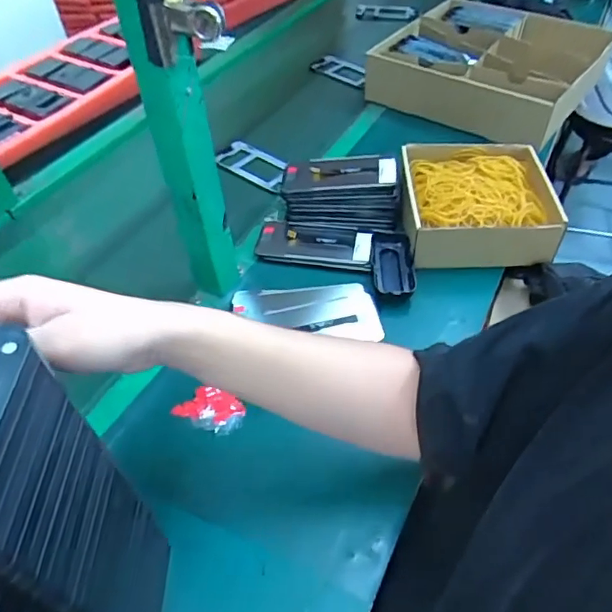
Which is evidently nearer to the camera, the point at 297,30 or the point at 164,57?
the point at 164,57

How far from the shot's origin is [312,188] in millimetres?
725

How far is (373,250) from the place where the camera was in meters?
0.717

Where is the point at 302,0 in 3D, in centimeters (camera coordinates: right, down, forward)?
(-0.7, -88.5, 154.3)

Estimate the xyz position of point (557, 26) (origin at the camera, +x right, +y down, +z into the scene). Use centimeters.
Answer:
(50.3, -55.7, 103.3)

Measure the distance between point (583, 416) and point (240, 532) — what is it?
0.325 metres

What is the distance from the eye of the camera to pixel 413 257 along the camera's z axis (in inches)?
26.96

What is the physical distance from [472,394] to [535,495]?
0.096 m

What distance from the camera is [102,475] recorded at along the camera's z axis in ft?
1.119

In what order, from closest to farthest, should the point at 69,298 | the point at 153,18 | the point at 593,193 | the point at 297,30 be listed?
the point at 69,298 < the point at 153,18 < the point at 297,30 < the point at 593,193

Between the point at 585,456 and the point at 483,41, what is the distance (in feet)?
3.190

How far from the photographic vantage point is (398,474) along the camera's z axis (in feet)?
1.653

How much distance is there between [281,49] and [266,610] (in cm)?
123.7

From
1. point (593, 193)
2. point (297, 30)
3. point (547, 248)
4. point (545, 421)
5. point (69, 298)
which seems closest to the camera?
point (545, 421)

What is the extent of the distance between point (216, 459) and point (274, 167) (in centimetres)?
54.2

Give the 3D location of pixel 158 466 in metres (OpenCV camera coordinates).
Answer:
(-0.142, 0.155, 0.514)

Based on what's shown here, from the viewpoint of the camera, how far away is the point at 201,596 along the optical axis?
1.452 ft

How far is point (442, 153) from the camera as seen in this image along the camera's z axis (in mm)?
765

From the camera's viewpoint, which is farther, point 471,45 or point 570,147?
point 570,147

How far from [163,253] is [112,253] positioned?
7.5 cm

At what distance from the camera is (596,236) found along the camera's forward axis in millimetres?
1770

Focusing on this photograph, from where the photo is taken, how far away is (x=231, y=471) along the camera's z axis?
0.519 metres

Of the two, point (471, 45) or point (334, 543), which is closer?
point (334, 543)
